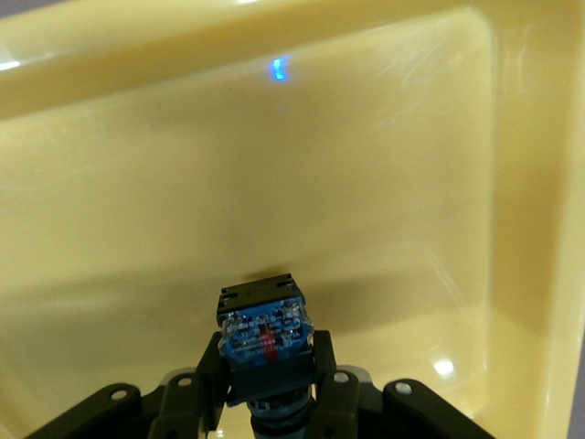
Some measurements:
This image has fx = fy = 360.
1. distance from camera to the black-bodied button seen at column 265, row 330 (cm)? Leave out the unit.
13.4
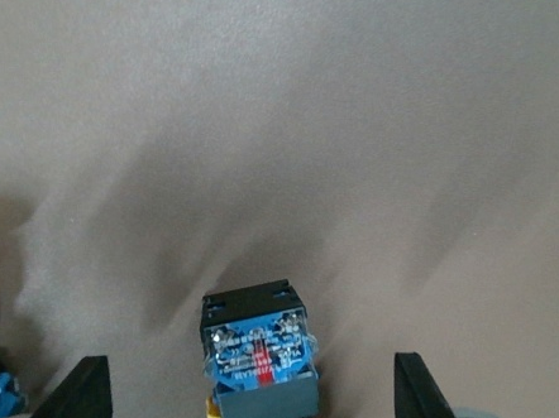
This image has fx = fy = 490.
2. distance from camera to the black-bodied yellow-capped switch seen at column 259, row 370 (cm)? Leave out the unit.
15.7
